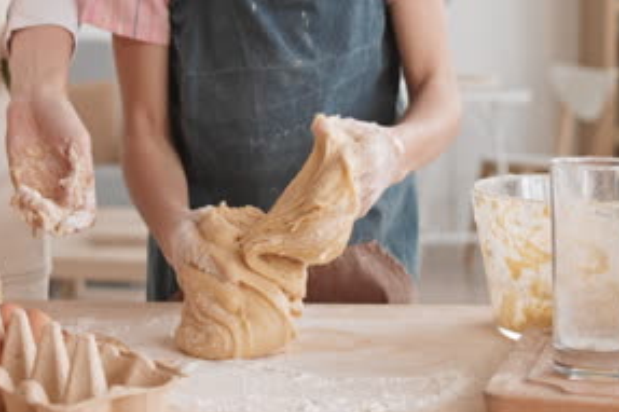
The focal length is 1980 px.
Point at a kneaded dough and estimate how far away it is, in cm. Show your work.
Location: (270, 255)
Opposite edges: (197, 356), (354, 141)
Size in the image = √((354 − 197)² + (356 − 141)²) = 266 px
Physical size ≈ 26.7 cm
Distance = focal length × physical size / size in the image = 1980 × 26.7 / 266 = 198.7 cm
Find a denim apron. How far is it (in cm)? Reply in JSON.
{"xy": [281, 78], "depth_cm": 238.6}
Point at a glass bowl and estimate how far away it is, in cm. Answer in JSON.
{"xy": [531, 246], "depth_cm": 204.5}
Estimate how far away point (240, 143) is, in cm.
241.5
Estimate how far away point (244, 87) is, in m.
2.396
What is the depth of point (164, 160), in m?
2.363
